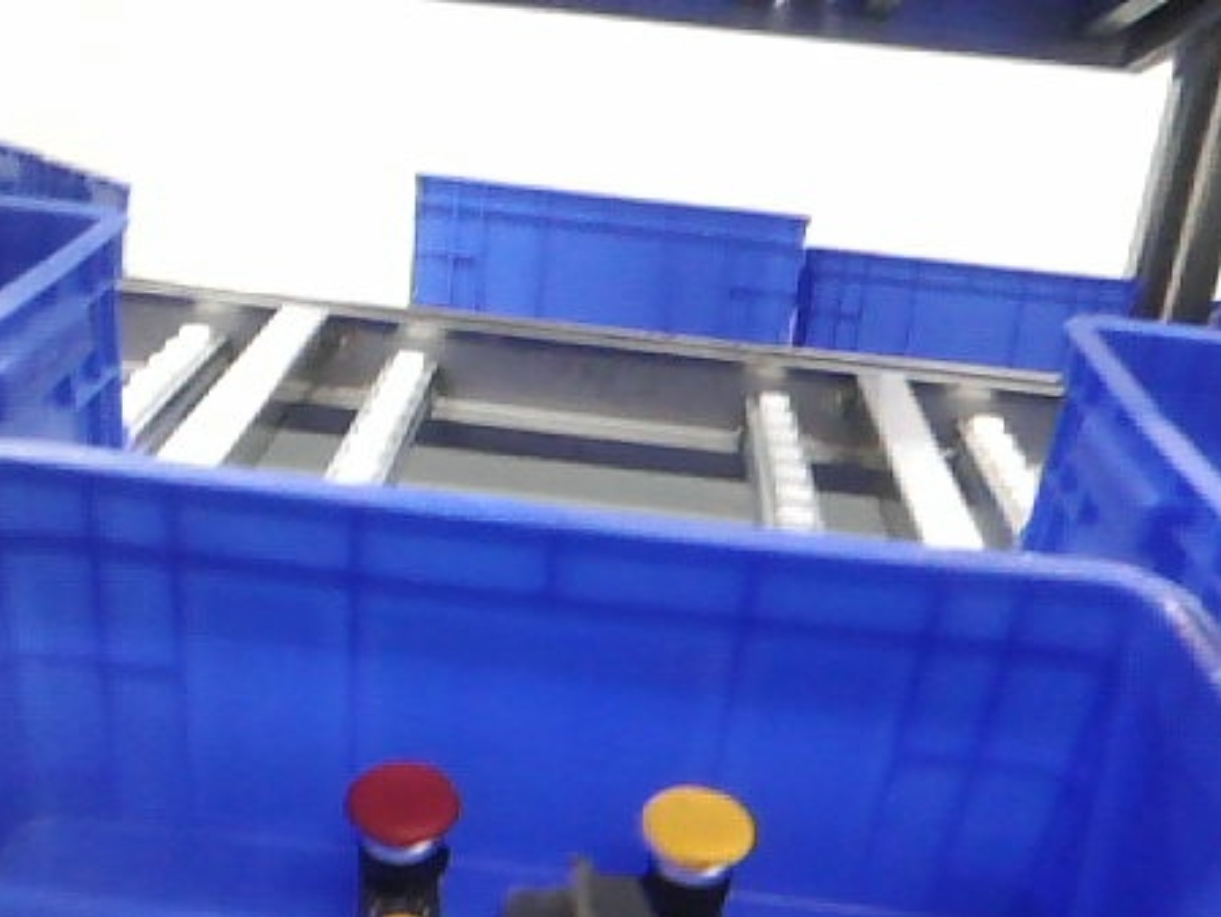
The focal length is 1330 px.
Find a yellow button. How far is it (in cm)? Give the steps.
Position in the image: (698, 828)
Endpoints: (644, 828), (755, 828)
Apparent size = 755 − 644 = 111 px
Real size ≈ 3.6 cm
Depth = focal length × real size ÷ apparent size = 1330 × 3.6 ÷ 111 = 43.1 cm
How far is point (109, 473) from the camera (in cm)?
44.3
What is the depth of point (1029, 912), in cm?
49.1
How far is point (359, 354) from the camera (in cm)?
101.2
